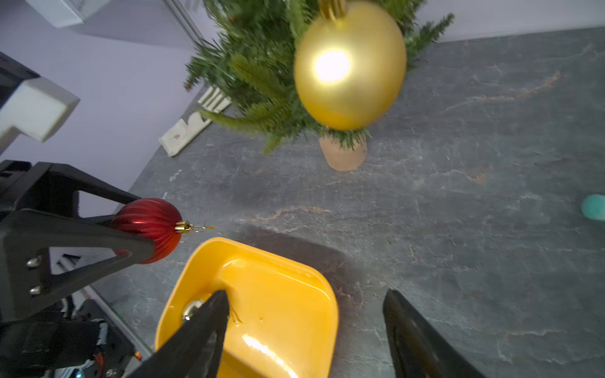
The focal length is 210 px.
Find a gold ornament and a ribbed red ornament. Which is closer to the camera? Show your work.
Gold ornament: pixel (350, 65), depth ≈ 9.6 cm
Ribbed red ornament: pixel (147, 229), depth ≈ 17.5 cm
Comparison: 9.6 < 17.5
Closer: gold ornament
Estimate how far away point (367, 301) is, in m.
0.28
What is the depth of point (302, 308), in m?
0.30
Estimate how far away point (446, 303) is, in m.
0.25
